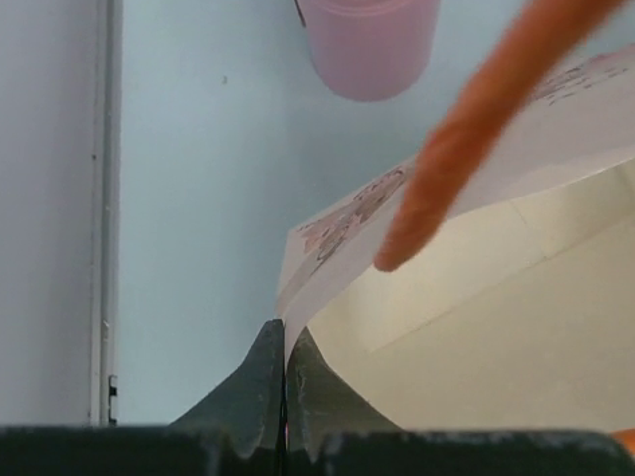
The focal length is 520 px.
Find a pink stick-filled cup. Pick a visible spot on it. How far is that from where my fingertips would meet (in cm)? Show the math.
Where the fingertips would meet: pixel (286, 324), depth ≈ 14.9 cm
Pink stick-filled cup: pixel (371, 39), depth ≈ 36.5 cm
Forward = object depth - fingertip depth = 36.5 - 14.9 = 21.6 cm
Right of the fingertips ≈ 5.7 cm
Down from the fingertips ≈ -17.4 cm
Total distance = sqrt(forward^2 + right^2 + down^2) = sqrt(21.6^2 + 5.7^2 + (-17.4)^2) = 28.3 cm
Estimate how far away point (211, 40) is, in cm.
48.8
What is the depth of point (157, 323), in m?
0.471
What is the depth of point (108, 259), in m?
0.505
